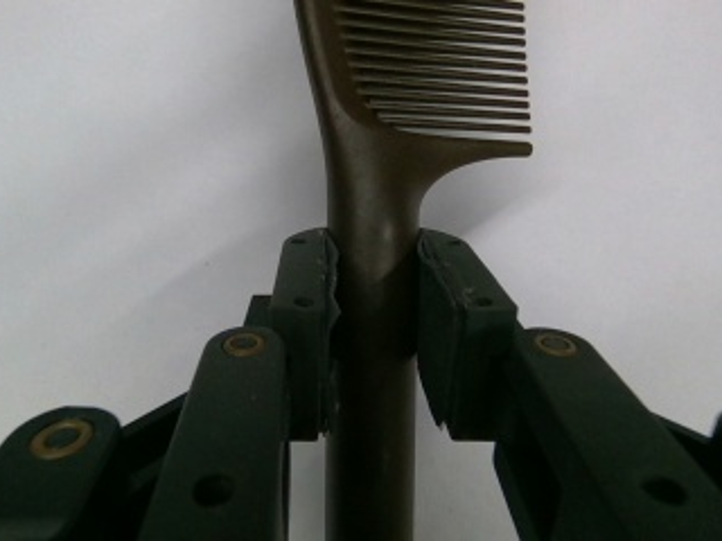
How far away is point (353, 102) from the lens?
0.090 metres

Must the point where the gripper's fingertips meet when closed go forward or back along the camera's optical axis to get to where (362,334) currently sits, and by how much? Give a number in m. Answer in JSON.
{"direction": "back", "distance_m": 0.021}

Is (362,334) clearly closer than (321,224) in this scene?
Yes

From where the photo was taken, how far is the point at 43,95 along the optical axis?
0.131 m

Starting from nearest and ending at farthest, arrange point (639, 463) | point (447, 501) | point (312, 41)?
1. point (639, 463)
2. point (312, 41)
3. point (447, 501)

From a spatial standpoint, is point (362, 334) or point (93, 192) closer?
point (362, 334)

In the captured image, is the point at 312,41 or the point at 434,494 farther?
the point at 434,494

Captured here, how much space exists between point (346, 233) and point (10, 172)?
104 mm

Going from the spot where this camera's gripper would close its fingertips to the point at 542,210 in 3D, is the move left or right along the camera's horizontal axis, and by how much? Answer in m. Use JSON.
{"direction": "right", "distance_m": 0.043}

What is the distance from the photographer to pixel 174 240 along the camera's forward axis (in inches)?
5.12

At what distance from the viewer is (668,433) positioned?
5.6 centimetres

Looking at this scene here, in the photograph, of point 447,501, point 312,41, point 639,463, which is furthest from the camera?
point 447,501

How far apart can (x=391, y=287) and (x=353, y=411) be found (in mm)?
24

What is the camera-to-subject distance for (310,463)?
128 mm

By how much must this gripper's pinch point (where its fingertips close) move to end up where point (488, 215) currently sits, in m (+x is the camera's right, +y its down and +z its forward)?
(0.029, -0.017, 0.019)

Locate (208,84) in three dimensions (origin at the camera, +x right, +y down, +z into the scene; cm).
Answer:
(-4.2, -5.1, 13.2)

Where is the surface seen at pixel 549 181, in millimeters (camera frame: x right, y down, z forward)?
(50, -24, 132)

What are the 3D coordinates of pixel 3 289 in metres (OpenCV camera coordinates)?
(-0.098, 0.005, 0.129)

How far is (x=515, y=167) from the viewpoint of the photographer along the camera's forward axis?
0.132 m

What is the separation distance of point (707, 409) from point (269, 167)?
13.1cm

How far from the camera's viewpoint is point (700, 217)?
0.132 metres

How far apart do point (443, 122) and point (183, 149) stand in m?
0.074

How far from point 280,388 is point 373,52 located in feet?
0.210

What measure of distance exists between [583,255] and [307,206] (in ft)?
0.242

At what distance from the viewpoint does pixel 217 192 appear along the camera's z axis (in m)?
0.131

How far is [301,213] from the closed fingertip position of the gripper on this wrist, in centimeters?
3.3

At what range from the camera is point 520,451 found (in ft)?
0.233
